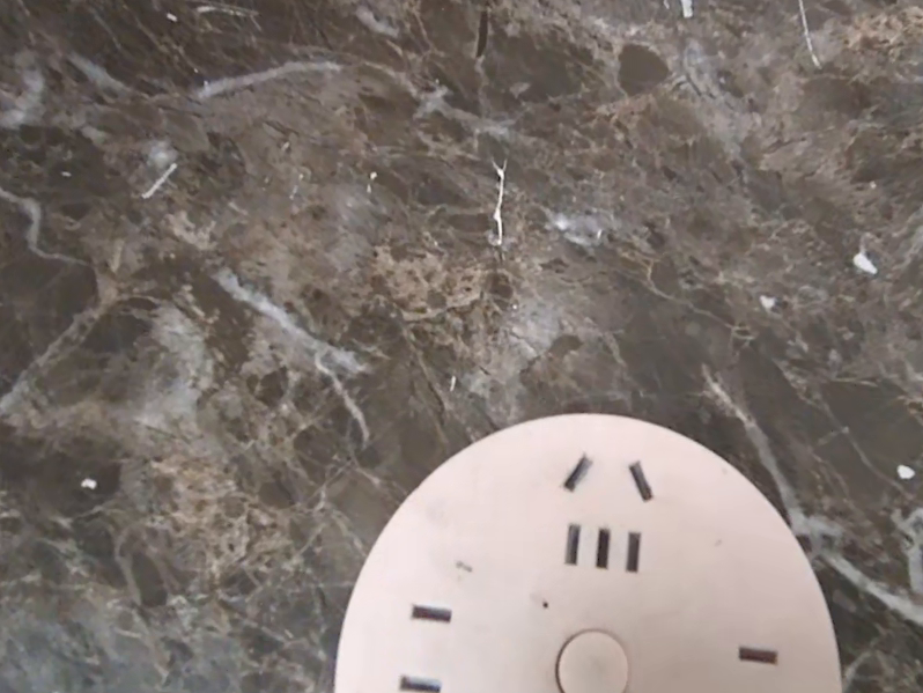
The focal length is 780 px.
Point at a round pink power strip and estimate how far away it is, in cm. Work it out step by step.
Location: (588, 646)
Edges: (341, 632), (835, 643)
Size in pixels = sqrt((835 - 341)^2 + (643 - 632)^2) = 494 px
Actual size ≈ 9.9 cm
Depth = focal length * actual size / size in pixels = 780 * 9.9 / 494 = 15.6 cm
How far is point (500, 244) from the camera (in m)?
0.21
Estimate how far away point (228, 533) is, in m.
0.19
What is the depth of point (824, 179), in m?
0.23
